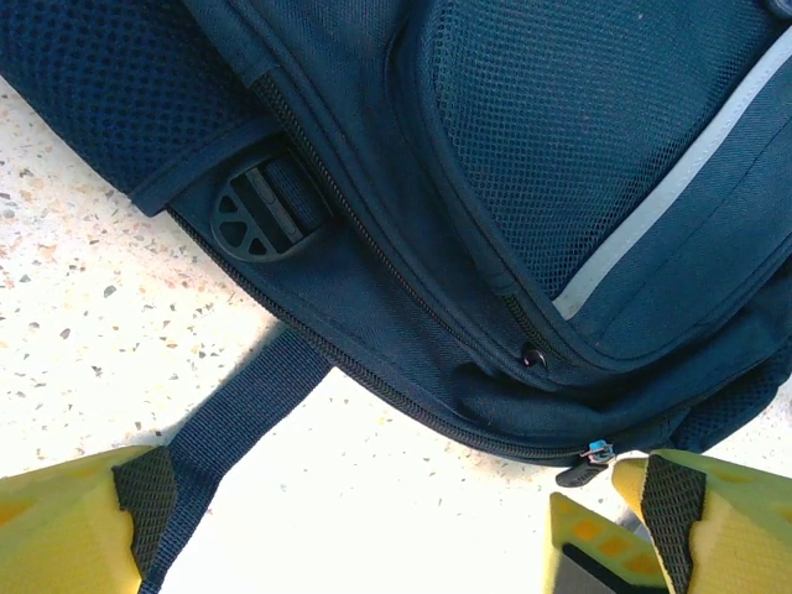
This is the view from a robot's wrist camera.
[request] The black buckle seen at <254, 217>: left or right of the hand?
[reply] left
